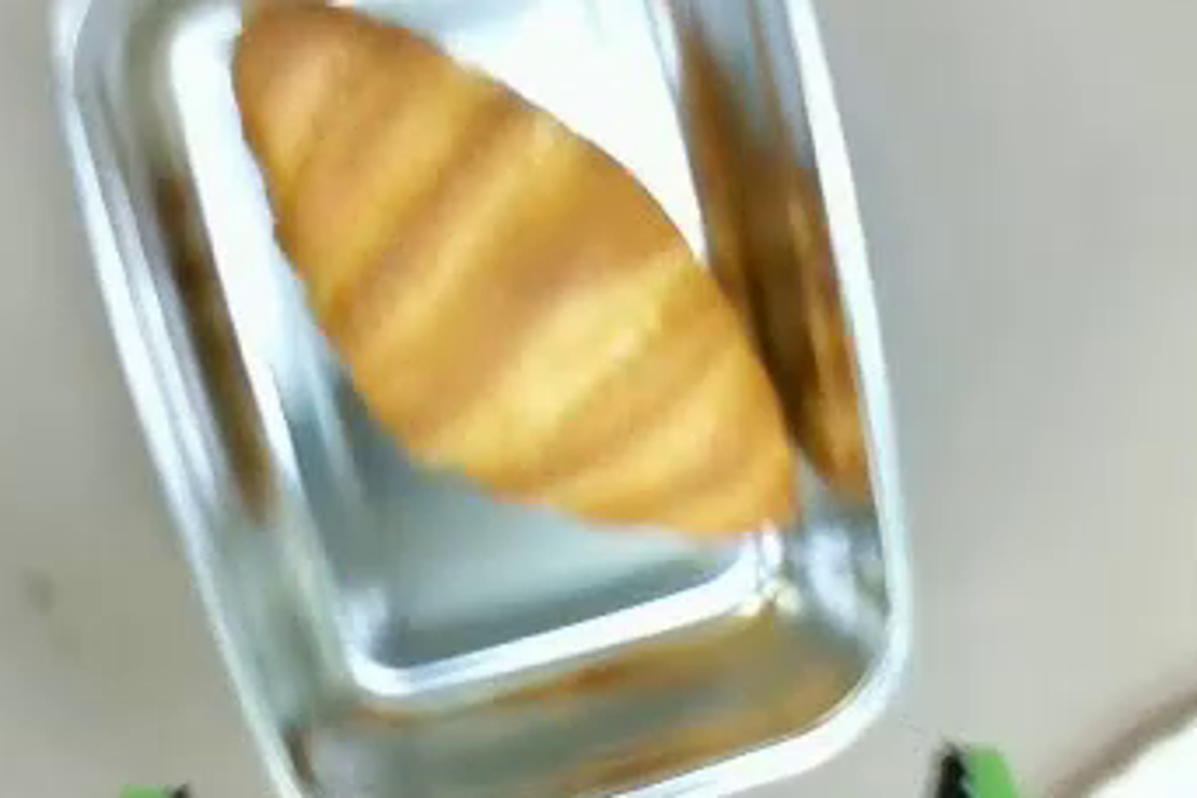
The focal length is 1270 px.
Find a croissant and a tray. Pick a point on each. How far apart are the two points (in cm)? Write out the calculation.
Croissant: at (530, 327), depth ≈ 22.5 cm
Tray: at (470, 673), depth ≈ 28.8 cm
Difference across the image ≈ 7.3 cm
Depth difference = 28.8 - 22.5 = 6.3 cm
Distance = √(difference across the image² + depth difference²) = √(7.3² + 6.3²) = 9.6 cm
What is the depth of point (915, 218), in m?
0.277
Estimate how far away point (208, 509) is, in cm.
23.0
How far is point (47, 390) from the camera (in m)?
0.268
